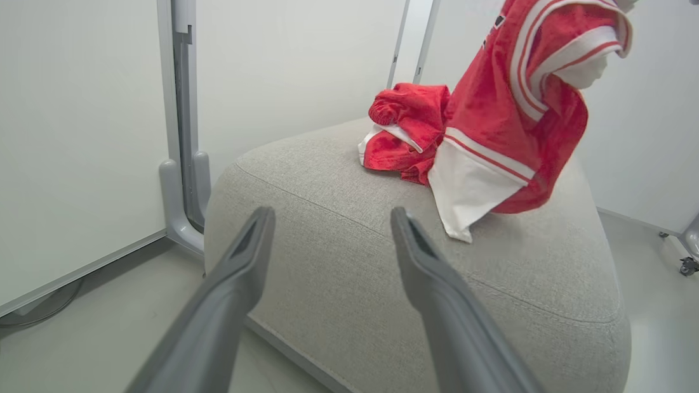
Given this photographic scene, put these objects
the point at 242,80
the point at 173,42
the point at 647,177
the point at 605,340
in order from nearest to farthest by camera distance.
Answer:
the point at 605,340, the point at 173,42, the point at 242,80, the point at 647,177

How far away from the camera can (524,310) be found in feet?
0.920

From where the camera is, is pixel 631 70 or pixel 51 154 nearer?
pixel 51 154

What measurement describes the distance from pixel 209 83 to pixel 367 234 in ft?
1.732

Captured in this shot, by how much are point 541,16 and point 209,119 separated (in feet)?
2.113

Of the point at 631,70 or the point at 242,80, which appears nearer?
the point at 242,80

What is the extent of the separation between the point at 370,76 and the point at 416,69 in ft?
0.922

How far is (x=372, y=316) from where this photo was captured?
0.340 m

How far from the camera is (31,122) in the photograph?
40.9cm

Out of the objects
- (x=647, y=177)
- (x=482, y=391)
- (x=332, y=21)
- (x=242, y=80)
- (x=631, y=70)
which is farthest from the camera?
(x=647, y=177)

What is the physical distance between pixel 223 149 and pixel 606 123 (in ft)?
4.431

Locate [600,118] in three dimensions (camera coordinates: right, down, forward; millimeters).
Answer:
(949, -296, 1147)

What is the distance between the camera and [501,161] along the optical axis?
30.8 centimetres

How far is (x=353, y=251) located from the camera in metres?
0.345

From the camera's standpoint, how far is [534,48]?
0.845 ft

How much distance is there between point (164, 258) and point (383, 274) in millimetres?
605

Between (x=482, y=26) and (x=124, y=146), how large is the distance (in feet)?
4.215

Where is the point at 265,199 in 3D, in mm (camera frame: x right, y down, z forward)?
(-110, 4, 404)

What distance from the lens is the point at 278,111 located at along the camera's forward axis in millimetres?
879

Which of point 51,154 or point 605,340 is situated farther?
point 51,154

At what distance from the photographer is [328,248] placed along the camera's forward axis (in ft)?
1.174

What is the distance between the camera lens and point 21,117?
397mm

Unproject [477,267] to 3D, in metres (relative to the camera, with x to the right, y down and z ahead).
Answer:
(0.127, 0.071, 0.306)
